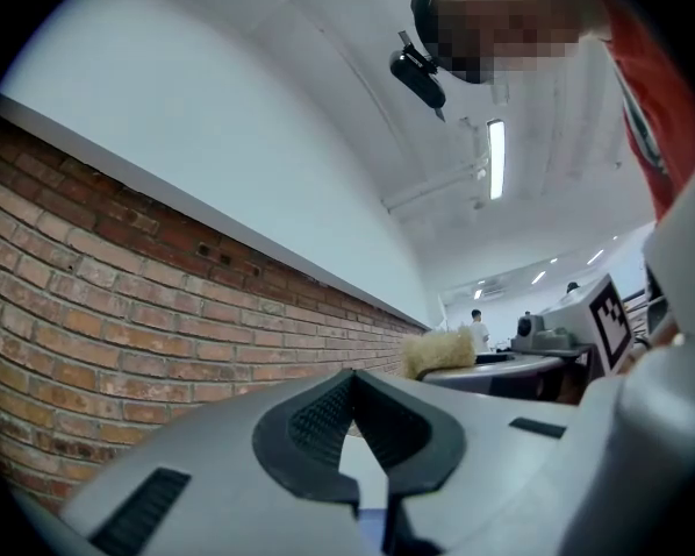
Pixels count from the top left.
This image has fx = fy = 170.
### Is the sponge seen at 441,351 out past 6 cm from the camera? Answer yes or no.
Yes.

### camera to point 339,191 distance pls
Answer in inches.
45.2 in.

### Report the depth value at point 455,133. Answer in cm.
166.1 cm.

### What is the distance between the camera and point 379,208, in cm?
196.5 cm.

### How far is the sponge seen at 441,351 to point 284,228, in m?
0.629 m.

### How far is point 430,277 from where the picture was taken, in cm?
341.3 cm.

